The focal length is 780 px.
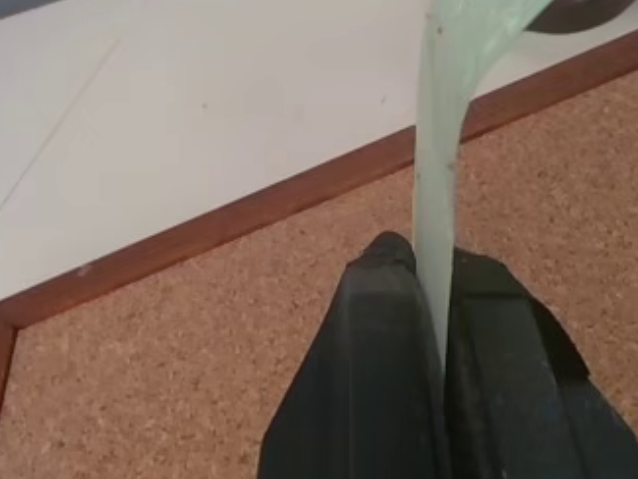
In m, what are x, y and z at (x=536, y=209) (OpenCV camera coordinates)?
(0.060, -0.008, 0.209)

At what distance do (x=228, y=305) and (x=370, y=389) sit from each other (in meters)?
0.169

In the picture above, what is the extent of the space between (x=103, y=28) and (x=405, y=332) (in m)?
0.473

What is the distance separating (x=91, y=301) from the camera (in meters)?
0.260

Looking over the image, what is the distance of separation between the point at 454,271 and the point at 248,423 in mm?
127

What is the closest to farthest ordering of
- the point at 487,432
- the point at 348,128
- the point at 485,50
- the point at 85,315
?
1. the point at 487,432
2. the point at 485,50
3. the point at 85,315
4. the point at 348,128

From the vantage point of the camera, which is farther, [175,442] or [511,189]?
[511,189]

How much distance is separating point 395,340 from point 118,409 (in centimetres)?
16.4

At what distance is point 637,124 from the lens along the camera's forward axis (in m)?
0.219

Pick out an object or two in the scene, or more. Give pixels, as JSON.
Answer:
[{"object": "pale green slip", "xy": [458, 79]}]

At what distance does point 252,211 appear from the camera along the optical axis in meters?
0.258

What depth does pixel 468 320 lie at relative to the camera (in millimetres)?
72

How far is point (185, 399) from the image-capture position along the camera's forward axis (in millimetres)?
210

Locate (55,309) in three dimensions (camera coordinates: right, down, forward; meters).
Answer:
(-0.087, 0.023, 0.261)

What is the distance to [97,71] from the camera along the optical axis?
44.5cm

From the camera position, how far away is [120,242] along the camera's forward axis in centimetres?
30.1

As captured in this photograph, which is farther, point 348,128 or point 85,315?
point 348,128

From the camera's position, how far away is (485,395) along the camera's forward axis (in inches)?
2.54
